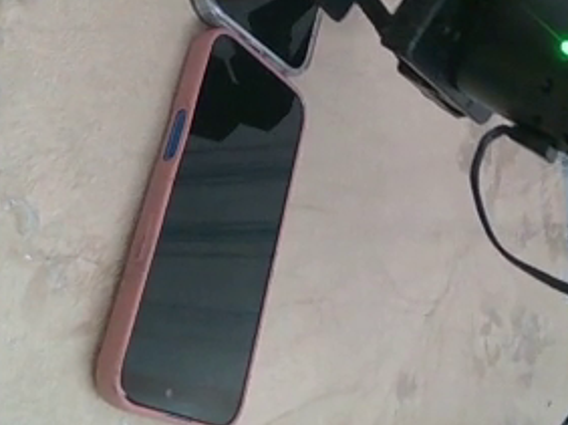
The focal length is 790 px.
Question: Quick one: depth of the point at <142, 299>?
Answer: Approx. 0.281 m

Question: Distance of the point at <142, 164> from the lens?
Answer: Approx. 0.291 m

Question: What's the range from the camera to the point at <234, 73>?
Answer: Approx. 0.320 m

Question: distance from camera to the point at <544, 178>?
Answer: Approx. 0.657 m

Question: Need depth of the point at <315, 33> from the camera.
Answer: Approx. 0.370 m

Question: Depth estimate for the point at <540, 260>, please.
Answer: Approx. 0.648 m

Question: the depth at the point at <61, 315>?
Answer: Approx. 0.265 m

